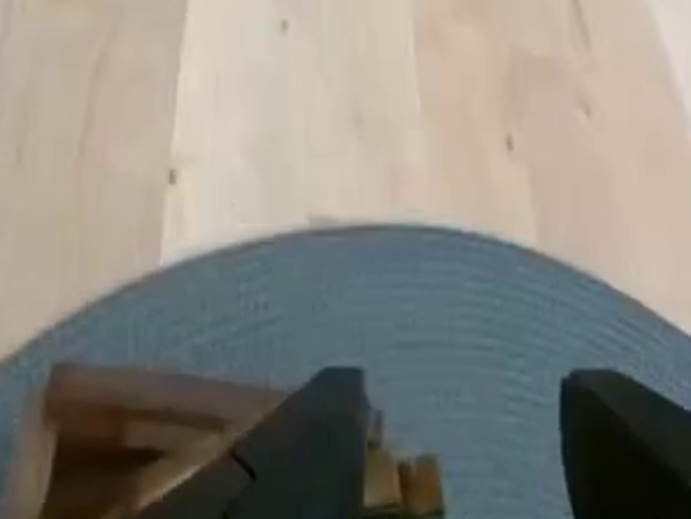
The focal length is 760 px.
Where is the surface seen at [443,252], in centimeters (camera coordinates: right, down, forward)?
(3.5, -0.2, 26.7)

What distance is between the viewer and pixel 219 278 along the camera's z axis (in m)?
0.23

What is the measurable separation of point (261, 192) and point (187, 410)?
12.1 cm

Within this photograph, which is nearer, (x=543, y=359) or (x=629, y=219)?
(x=543, y=359)

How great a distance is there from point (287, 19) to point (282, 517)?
0.849ft

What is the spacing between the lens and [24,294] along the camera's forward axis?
21.5 centimetres

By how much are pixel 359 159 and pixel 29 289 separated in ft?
0.39

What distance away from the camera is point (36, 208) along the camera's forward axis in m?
0.23

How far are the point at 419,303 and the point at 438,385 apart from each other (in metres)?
0.03

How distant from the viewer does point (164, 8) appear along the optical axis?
0.908 ft

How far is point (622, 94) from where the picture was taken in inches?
13.52

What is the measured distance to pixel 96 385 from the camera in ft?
0.48

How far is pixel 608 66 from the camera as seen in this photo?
0.35 meters

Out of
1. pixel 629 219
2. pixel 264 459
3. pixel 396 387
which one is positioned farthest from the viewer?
pixel 629 219

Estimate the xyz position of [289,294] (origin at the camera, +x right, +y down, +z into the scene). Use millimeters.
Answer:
(-17, 11, 241)

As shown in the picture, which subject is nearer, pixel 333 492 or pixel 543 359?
pixel 333 492

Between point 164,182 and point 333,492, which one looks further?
point 164,182

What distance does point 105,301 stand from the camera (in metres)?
0.22

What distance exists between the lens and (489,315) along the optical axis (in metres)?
0.26

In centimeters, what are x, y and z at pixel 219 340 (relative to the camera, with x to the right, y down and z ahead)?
(-3.7, 2.4, 22.6)

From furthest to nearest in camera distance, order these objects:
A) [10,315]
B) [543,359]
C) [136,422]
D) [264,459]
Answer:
[543,359] > [10,315] > [136,422] > [264,459]

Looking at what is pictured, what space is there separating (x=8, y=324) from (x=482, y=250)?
156 mm

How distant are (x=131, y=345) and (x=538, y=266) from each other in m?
0.15
